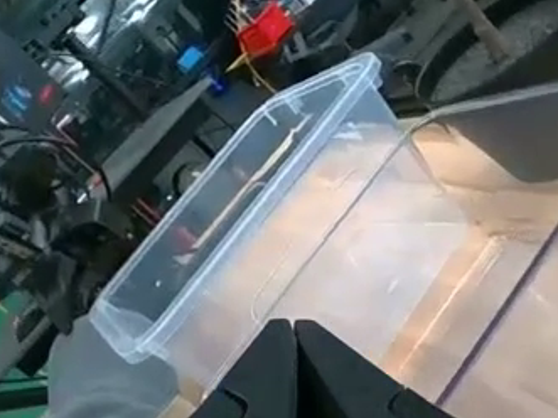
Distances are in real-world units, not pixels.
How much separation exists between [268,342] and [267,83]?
3.16m

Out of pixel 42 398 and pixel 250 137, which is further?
pixel 42 398

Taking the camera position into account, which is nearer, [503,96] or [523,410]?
[523,410]

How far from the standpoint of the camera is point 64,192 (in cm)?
59.5

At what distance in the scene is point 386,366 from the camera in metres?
0.37

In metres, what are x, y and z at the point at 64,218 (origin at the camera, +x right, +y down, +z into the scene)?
(-0.230, 0.010, 0.572)

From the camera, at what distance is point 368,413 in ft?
0.22

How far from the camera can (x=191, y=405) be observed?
320mm

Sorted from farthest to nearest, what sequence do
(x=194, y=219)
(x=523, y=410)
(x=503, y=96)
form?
(x=194, y=219) > (x=503, y=96) > (x=523, y=410)

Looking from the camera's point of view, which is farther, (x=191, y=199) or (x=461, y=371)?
(x=191, y=199)

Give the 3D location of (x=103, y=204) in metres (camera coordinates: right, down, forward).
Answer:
(-0.186, -0.004, 0.570)

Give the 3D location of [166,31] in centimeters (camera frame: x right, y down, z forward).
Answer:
(-77.1, -119.8, 373.7)

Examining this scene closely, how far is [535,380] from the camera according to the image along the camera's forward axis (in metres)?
0.29

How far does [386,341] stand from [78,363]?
29.0cm

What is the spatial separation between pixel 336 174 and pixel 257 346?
0.27m

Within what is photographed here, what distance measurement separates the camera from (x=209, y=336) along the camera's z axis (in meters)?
0.31

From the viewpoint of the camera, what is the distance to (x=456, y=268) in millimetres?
397

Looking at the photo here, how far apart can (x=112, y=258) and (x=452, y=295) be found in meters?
0.39

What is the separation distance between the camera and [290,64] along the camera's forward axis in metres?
3.27

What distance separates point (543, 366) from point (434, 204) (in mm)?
142

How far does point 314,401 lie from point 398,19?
14.669ft

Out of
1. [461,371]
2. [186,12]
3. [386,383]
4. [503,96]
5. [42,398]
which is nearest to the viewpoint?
[386,383]

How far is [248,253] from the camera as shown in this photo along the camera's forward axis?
31.5 cm
